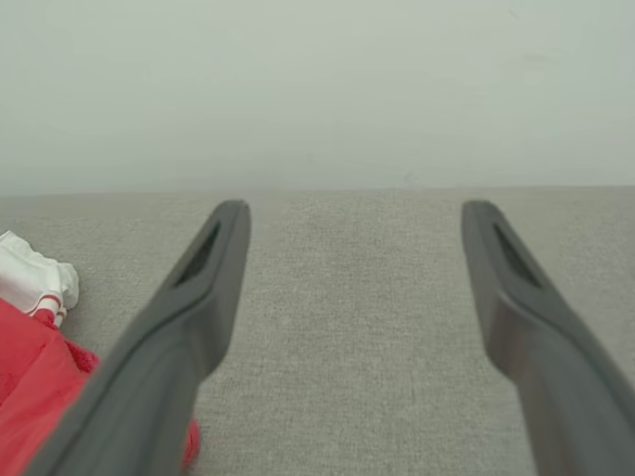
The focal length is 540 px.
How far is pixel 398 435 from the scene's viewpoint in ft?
0.923

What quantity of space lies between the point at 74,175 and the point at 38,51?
17.8 cm

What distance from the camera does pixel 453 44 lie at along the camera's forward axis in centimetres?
58.4

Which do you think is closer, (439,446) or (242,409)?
(439,446)

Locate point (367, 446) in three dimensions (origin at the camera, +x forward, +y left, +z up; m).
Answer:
(0.278, -0.026, -0.105)

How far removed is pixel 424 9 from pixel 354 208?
26.3cm

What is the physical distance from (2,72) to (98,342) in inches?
20.20

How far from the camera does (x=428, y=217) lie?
1.465 ft

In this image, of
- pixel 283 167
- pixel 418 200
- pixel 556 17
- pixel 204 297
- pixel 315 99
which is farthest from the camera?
pixel 283 167

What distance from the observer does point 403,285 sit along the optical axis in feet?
1.223

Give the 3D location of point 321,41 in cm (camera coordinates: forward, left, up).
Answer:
(60.3, -0.4, 23.2)

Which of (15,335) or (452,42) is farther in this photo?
(452,42)

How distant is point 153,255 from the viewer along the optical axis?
1.409 feet

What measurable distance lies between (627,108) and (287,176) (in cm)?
43.5

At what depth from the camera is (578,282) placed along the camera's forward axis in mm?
361

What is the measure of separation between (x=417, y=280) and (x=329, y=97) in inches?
13.43

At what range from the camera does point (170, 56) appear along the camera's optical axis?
2.101 feet

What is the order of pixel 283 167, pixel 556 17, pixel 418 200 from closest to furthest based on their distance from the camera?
1. pixel 418 200
2. pixel 556 17
3. pixel 283 167

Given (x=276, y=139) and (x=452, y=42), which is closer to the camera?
(x=452, y=42)

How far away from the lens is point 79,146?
28.96 inches

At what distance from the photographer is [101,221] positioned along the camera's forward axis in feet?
1.604

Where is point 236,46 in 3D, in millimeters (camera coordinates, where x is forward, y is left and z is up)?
(621, 98, 231)

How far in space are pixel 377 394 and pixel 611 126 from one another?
0.501 m
